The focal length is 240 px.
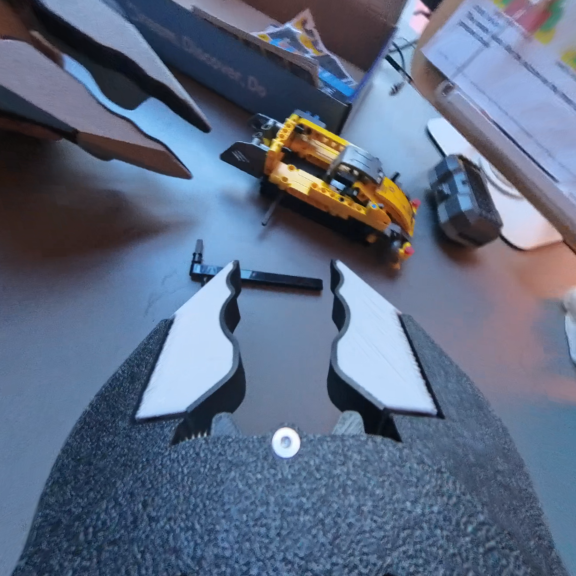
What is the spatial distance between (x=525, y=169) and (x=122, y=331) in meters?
0.364

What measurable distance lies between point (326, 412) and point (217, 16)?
1.639 ft

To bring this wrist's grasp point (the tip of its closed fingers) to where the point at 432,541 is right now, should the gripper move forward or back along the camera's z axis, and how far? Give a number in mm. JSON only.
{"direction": "back", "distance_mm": 113}

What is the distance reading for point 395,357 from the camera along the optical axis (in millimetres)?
76

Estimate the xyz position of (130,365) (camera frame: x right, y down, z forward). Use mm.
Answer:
(-48, 24, 74)

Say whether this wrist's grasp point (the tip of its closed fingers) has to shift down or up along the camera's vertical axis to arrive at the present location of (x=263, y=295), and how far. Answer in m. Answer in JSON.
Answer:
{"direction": "down", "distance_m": 0.020}

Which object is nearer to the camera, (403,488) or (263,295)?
(403,488)

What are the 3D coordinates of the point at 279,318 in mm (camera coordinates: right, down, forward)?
(-7, 23, 184)

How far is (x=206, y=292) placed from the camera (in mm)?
107

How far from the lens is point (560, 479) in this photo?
0.189 metres

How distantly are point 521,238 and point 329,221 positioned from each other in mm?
258

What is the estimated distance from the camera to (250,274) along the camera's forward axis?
188mm

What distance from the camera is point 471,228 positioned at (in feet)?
0.764

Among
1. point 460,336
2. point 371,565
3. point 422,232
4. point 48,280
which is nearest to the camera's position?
point 371,565

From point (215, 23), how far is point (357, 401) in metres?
0.313

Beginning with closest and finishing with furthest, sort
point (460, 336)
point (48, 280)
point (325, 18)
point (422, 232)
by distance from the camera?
point (48, 280)
point (460, 336)
point (422, 232)
point (325, 18)

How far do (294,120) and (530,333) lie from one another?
30.6cm

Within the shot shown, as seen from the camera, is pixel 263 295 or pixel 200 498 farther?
pixel 263 295

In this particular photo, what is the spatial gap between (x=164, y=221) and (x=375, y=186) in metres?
0.176

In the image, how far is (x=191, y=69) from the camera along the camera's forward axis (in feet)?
0.841

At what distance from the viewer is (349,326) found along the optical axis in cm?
8.8

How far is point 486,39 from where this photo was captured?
234mm

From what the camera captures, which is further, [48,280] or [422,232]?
[422,232]

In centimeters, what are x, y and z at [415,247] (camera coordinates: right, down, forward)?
(13.3, -4.2, 25.2)

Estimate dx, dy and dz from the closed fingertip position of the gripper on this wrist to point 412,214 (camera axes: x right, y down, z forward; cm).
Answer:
(11.4, -5.3, 6.9)

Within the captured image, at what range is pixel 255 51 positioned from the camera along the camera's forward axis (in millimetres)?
216

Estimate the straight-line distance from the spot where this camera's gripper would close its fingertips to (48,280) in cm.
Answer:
15.4
